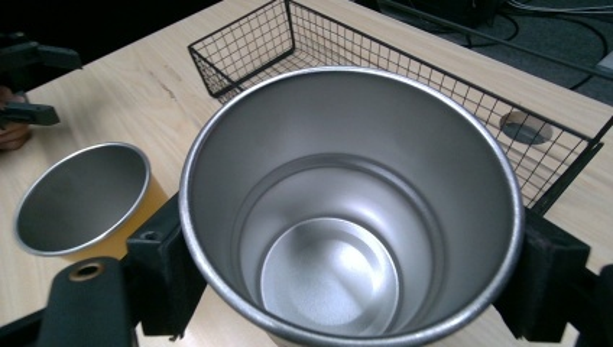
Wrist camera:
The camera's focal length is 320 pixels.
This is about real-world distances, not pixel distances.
what is distance between the spot at pixel (456, 165) and the spot at pixel (592, 90)
Answer:
They're about 156.1 cm apart.
The spot at pixel (456, 165) is how far from the camera?
Answer:
8.6 cm or so.
Say how far the spot at pixel (431, 253) is from the spot at pixel (321, 152).
Answer:
approx 4.8 cm
Distance, the spot at pixel (388, 245) to the spot at pixel (441, 75)?
Answer:
roughly 34.3 cm
When you look at this picture and think about how far things are from the camera, which would you say is nearer, the spot at pixel (592, 90) or the spot at pixel (278, 200)?
Answer:
The closer one is the spot at pixel (278, 200).
In this picture, how far from the camera is the spot at pixel (431, 253)?
Answer:
That's 9.5 cm.
Report the depth value at the spot at pixel (388, 245).
Answer:
Roughly 11.7 cm from the viewpoint.
Who is nearer to the camera, the spot at pixel (441, 75) or the spot at pixel (321, 152)?
Answer:
The spot at pixel (321, 152) is closer to the camera.
